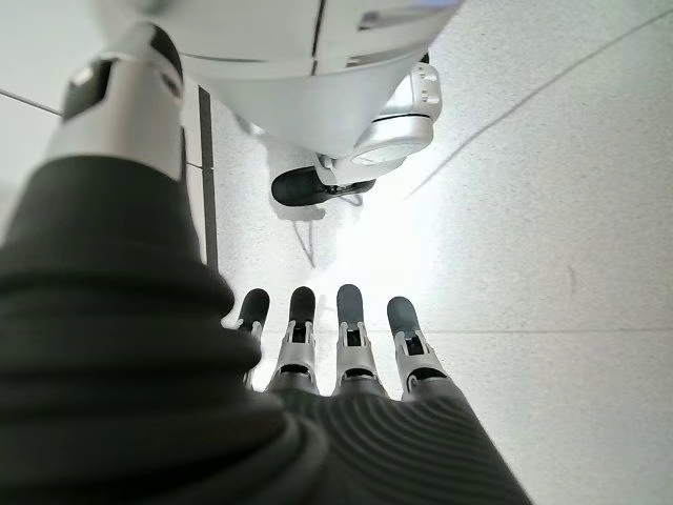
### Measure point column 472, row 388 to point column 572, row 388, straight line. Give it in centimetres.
The distance from point column 472, row 388 to point column 572, row 388 is 16.2 cm.

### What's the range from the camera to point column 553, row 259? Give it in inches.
From the viewpoint of this photo, point column 553, row 259 is 22.2 in away.

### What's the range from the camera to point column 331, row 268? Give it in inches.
Point column 331, row 268 appears at a camera distance of 22.8 in.

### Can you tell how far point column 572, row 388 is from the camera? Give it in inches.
The distance between the lens and point column 572, row 388 is 22.3 in.

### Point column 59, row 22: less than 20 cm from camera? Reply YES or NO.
NO

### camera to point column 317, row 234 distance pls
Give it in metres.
The distance from the camera to point column 317, row 234 is 0.580 m.

